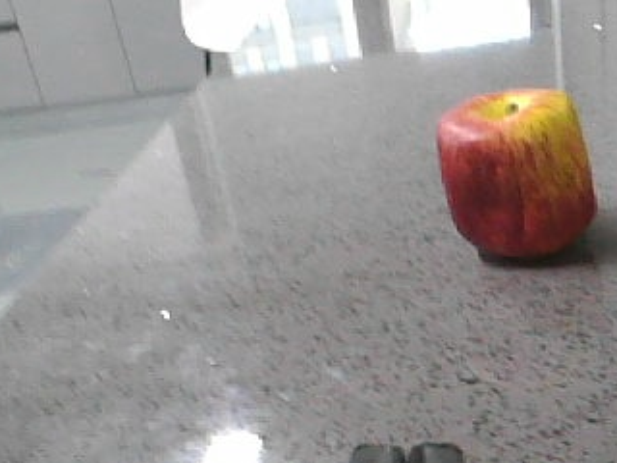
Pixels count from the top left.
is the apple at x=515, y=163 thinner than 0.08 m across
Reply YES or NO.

YES

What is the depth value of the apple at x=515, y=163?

~38.6 cm

